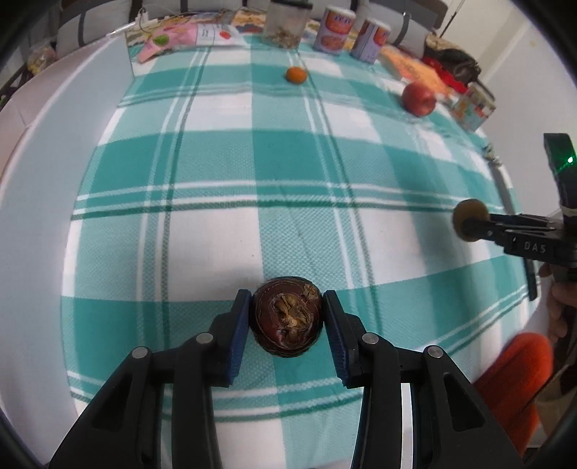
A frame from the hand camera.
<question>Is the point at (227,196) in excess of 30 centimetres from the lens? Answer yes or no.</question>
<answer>No.</answer>
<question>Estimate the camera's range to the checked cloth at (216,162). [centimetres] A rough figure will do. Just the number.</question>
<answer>20</answer>
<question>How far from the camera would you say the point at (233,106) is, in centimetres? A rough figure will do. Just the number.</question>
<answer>23</answer>
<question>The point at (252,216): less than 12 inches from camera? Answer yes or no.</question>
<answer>Yes.</answer>
